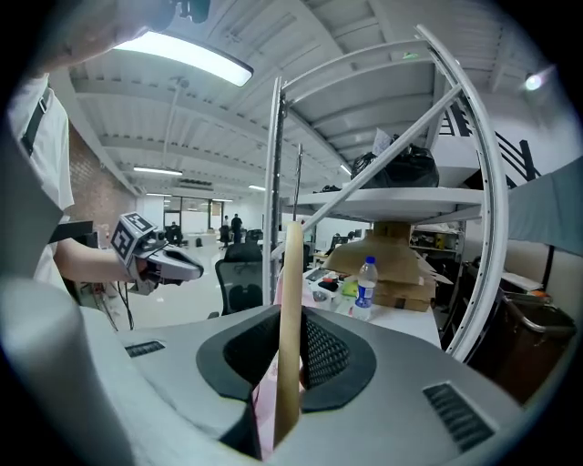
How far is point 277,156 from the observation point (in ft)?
1.466

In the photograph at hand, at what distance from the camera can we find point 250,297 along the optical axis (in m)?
1.149

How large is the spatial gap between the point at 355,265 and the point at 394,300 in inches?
9.13

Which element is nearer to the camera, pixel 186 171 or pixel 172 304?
pixel 172 304

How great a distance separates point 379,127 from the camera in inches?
20.95

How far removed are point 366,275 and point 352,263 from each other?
0.595ft

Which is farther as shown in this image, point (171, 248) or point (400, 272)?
point (400, 272)

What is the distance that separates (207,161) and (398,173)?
149.88 inches

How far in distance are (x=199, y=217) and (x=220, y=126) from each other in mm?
4134

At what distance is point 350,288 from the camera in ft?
1.946

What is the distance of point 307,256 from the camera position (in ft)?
8.212

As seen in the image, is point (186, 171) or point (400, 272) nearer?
point (400, 272)

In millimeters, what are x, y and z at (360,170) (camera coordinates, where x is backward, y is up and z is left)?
(-390, 204, -226)

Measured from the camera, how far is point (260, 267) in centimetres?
122.1

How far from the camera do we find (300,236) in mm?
108

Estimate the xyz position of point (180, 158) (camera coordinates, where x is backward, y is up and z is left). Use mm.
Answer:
(-2855, 2035, 2937)

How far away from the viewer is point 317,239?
451.3 centimetres

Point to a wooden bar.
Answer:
(291, 300)
